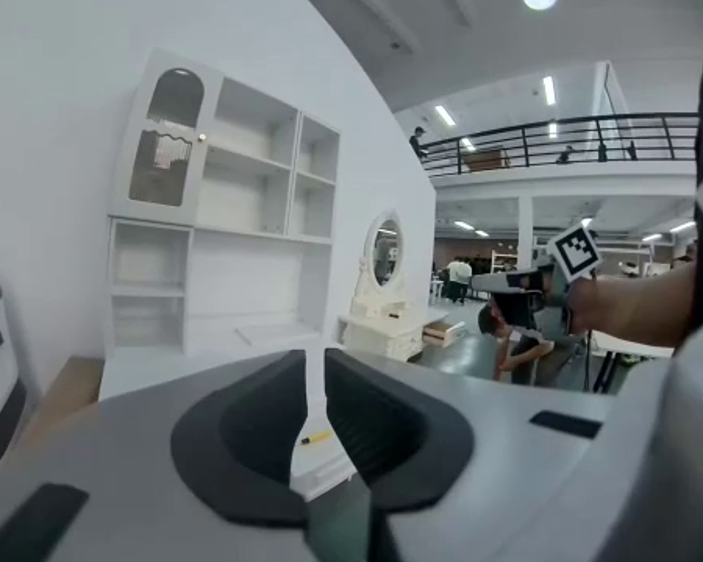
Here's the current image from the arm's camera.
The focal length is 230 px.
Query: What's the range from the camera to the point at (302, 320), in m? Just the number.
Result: 1.41
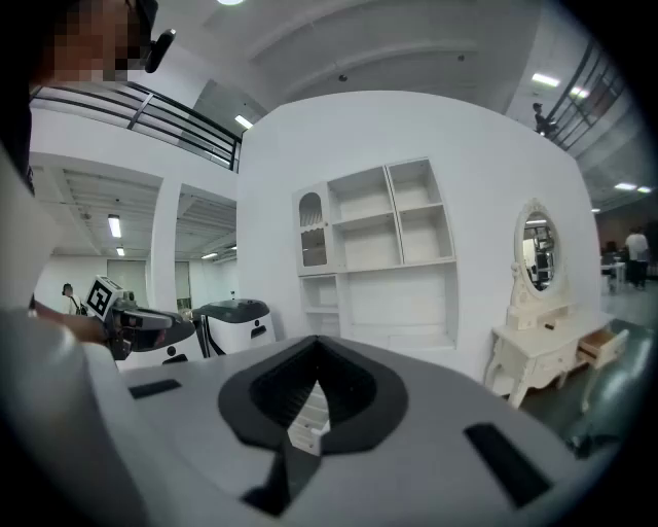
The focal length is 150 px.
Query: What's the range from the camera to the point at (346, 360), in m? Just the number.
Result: 0.08
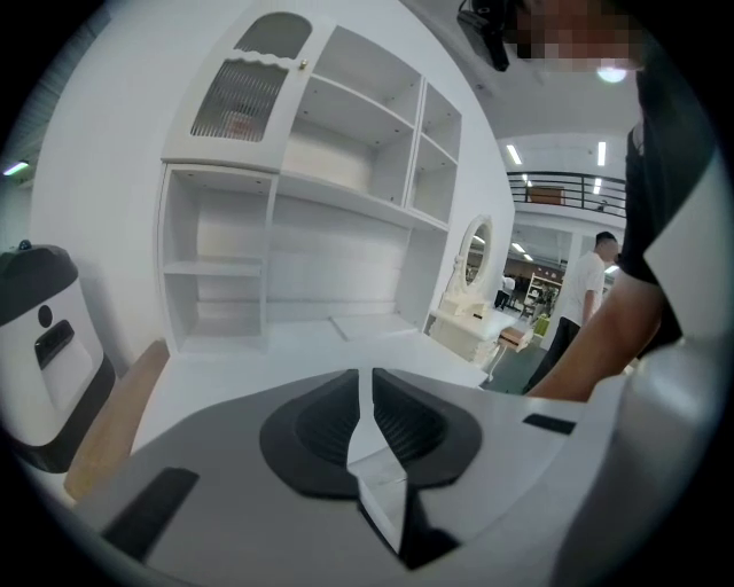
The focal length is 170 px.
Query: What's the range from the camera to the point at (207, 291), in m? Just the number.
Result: 0.52
